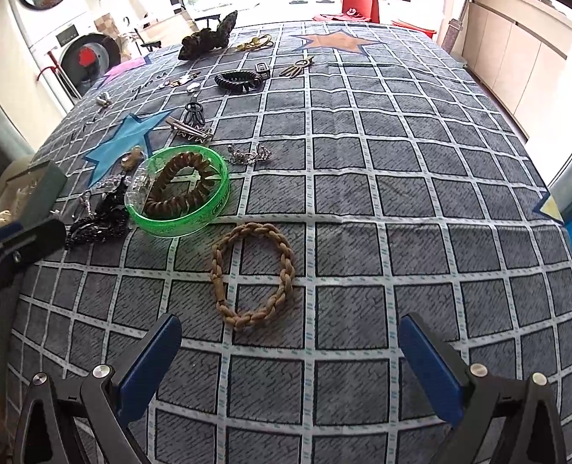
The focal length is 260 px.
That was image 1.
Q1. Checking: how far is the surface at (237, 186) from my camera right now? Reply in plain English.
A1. The surface at (237, 186) is at a depth of 177 mm.

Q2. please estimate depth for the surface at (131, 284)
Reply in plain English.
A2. The camera is separated from the surface at (131, 284) by 147 mm.

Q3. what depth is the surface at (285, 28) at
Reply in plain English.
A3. The estimated depth of the surface at (285, 28) from the camera is 389 mm.

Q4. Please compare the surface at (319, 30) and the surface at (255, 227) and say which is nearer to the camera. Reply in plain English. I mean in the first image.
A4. Between the surface at (255, 227) and the surface at (319, 30), the nearer to the camera turns out to be the surface at (255, 227).

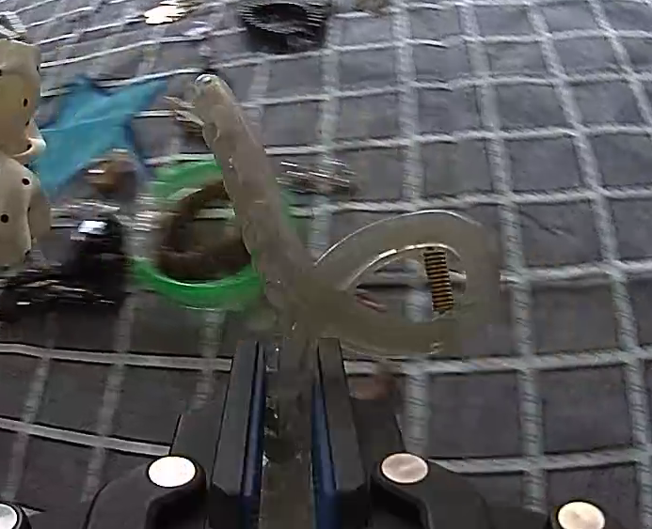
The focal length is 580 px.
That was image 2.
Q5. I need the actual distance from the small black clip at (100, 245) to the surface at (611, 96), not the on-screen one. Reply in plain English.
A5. The 3D distance between the small black clip at (100, 245) and the surface at (611, 96) comes to 275 mm.

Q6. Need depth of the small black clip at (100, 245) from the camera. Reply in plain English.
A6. In camera coordinates, the small black clip at (100, 245) has a depth of 265 mm.

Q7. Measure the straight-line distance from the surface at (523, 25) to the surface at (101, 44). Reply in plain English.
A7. The distance separating the surface at (523, 25) and the surface at (101, 44) is roughly 305 mm.

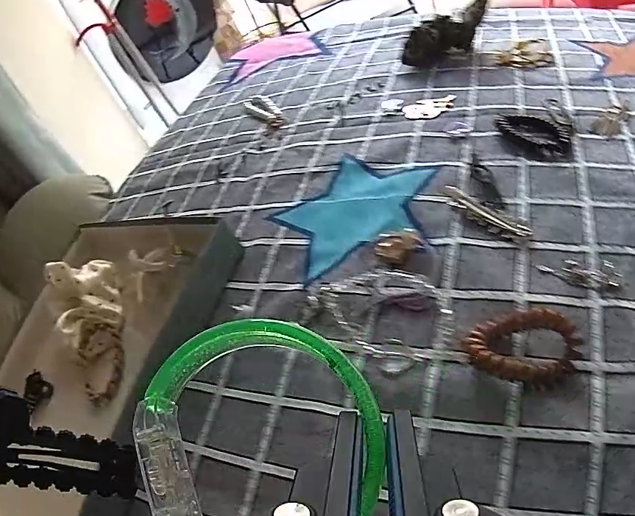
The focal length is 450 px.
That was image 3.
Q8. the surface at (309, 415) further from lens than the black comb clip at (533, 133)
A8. No

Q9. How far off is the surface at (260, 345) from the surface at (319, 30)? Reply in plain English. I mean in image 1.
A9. The 3D distance between the surface at (319, 30) and the surface at (260, 345) comes to 498 mm.

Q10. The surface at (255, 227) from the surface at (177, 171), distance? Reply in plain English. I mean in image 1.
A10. As the crow flies, the surface at (255, 227) to the surface at (177, 171) is 75 mm.

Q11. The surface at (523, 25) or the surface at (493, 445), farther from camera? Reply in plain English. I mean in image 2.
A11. Between the surface at (523, 25) and the surface at (493, 445), the object deeper in the scene is the surface at (523, 25).

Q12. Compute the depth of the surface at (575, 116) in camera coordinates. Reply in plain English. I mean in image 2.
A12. Measured from the camera, the surface at (575, 116) is 271 mm away.

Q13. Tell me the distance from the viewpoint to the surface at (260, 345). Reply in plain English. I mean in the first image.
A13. The camera's distance to the surface at (260, 345) comes out to 122 mm.

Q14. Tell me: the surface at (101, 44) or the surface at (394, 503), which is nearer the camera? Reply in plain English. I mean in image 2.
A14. Of the surface at (101, 44) and the surface at (394, 503), the camera is closer to the surface at (394, 503).

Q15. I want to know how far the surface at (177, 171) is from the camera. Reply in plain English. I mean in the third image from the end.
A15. By my estimate, the surface at (177, 171) is 171 mm from the camera.

